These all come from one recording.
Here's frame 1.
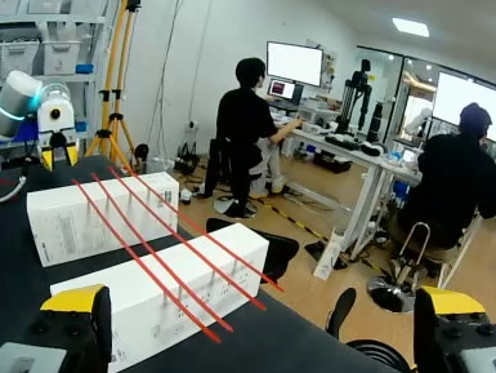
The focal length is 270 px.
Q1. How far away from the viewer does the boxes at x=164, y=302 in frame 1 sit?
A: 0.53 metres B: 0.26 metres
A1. B

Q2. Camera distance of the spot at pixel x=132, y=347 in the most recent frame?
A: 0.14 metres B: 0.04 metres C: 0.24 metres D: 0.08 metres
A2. C

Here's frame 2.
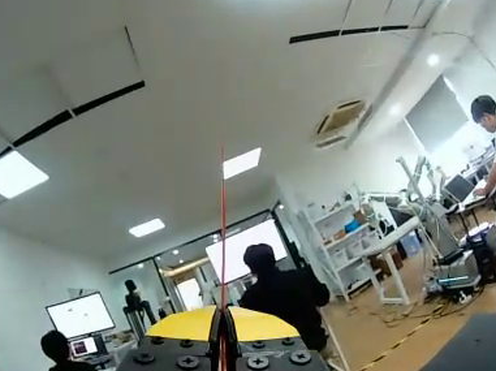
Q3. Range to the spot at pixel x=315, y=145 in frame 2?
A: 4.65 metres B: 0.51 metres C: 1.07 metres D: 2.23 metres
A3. A

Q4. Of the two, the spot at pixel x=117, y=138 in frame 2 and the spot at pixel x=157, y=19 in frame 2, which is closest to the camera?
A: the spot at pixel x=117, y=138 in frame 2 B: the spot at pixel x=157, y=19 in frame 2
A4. B

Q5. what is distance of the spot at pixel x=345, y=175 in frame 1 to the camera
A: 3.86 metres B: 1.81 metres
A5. A

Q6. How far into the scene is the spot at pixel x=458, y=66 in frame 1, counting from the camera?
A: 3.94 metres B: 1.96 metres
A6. A

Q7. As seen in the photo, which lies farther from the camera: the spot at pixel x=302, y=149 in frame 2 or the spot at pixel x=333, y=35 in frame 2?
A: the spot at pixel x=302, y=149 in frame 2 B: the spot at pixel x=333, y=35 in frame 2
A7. A

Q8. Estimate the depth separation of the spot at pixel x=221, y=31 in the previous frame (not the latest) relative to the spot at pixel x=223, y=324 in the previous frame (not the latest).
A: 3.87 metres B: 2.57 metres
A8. B

